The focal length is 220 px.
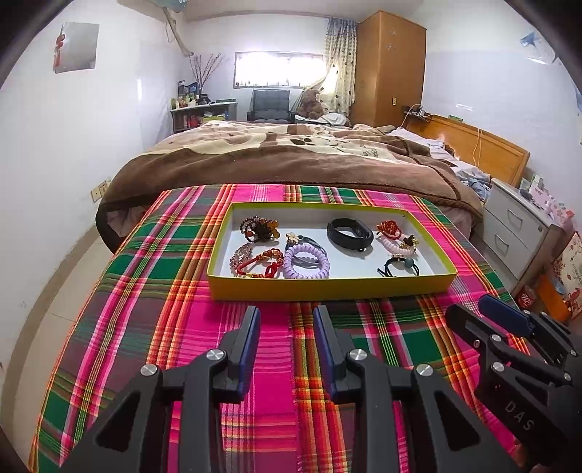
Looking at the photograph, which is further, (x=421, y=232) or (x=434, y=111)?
(x=434, y=111)

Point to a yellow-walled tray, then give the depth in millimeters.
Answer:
[327,289], 207 millimeters

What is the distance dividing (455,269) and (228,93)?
3.082 metres

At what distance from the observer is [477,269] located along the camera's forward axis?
0.270m

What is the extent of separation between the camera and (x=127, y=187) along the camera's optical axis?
61.9cm

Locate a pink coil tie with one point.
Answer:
[395, 247]

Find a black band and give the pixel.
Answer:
(350, 234)

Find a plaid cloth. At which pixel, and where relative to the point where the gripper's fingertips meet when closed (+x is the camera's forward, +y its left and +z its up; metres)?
(153, 291), offset (0.080, 0.148, -0.006)

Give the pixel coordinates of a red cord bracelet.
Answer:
(260, 265)

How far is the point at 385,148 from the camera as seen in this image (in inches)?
45.21

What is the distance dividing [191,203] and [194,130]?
0.994 meters

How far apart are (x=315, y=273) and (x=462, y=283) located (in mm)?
217

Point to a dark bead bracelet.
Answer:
[259, 228]

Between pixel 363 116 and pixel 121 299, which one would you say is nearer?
pixel 121 299

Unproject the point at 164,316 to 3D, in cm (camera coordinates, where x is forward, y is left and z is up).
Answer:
(18.9, 12.2, -6.0)

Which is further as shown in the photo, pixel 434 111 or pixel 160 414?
pixel 434 111

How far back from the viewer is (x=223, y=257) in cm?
25.8

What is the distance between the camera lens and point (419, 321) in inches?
7.90

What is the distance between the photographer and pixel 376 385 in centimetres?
6.0

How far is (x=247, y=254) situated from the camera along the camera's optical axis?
0.260m

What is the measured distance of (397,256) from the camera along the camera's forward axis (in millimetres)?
267

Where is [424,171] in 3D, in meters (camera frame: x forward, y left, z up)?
(0.855, -0.635, 0.391)

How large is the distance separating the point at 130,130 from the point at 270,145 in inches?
57.85
